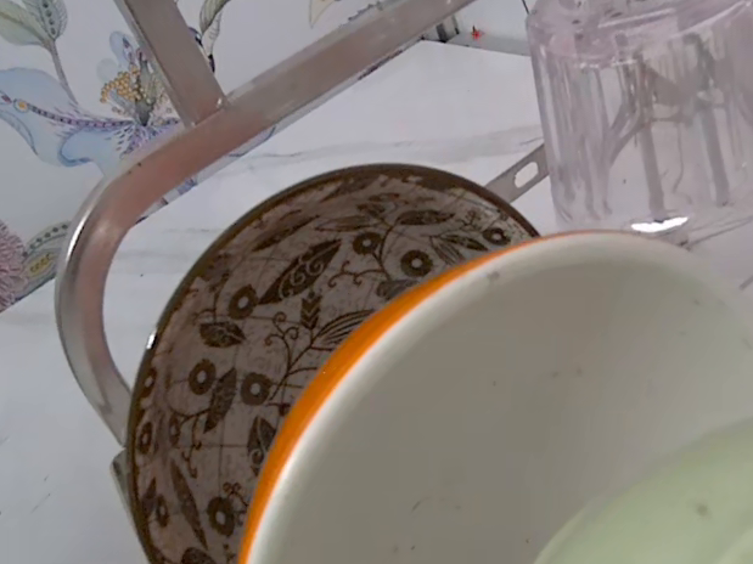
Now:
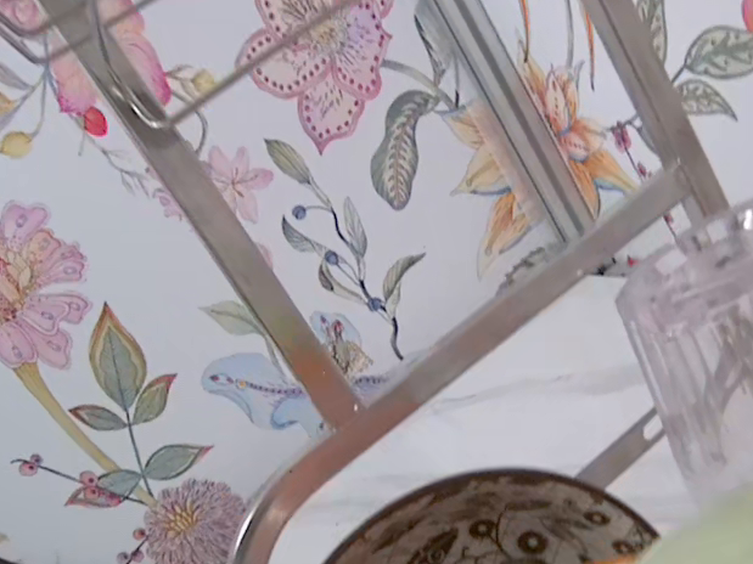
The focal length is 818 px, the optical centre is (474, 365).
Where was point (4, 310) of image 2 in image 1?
out of view
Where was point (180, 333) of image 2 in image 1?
out of view
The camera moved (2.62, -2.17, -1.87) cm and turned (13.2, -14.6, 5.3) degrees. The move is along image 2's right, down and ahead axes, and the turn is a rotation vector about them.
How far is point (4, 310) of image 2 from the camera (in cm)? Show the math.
Same point in image 1: out of view, so can't triangulate
Depth by eye ≈ 67.3 cm
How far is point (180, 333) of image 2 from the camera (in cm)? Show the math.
Same point in image 1: out of view, so can't triangulate
Depth by eye ≈ 72.4 cm
